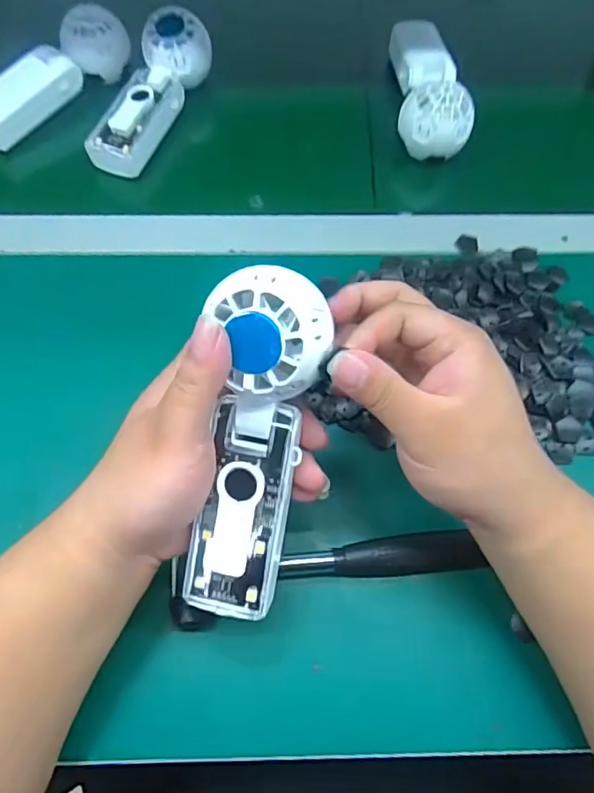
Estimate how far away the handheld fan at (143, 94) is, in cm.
46.8
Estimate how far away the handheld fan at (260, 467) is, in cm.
25.5
